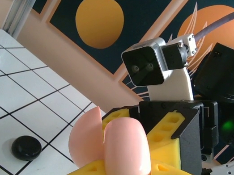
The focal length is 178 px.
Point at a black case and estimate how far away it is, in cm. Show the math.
Location: (26, 148)
Endpoints: (23, 160), (29, 135)
Span in pixels = sqrt((29 - 23)^2 + (160 - 135)^2) = 26 px
Physical span: about 4.6 cm
Depth = focal length * physical span / span in pixels = 178 * 4.6 / 26 = 31.5 cm
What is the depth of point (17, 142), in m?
0.303
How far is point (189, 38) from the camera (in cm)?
16.8
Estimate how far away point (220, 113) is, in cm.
24.4
